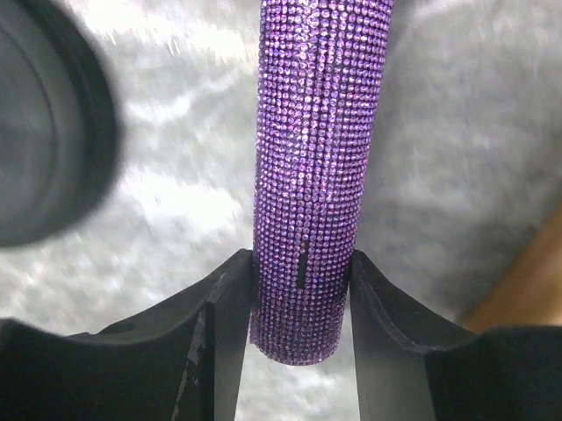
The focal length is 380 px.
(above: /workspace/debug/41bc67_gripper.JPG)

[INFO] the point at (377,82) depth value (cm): 10.8
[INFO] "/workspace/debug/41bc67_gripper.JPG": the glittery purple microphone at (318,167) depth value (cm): 11.0
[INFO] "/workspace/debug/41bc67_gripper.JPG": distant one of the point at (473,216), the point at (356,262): point at (473,216)
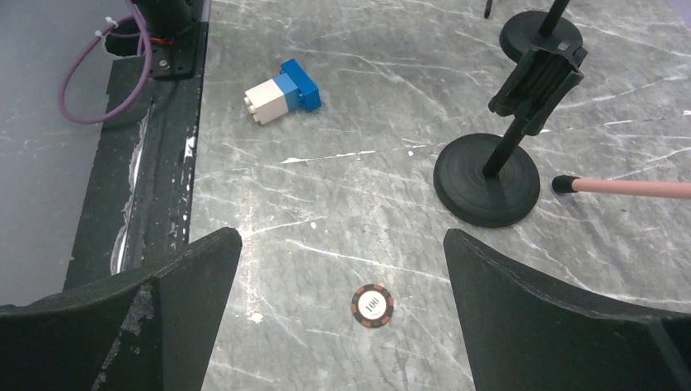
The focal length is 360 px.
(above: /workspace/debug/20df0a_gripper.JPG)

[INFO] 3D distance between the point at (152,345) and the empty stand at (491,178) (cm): 36.1
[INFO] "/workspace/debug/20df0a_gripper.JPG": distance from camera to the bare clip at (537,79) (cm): 23.4
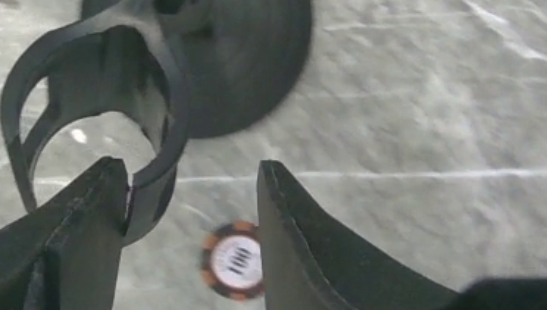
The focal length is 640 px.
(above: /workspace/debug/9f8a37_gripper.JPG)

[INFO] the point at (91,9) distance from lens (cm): 30.9
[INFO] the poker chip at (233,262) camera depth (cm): 32.8
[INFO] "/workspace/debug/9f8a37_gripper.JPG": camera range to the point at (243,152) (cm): 32.4
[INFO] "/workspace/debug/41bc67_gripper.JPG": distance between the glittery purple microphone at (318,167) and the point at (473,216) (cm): 8.1
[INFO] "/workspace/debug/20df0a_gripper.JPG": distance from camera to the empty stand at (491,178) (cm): 38.1
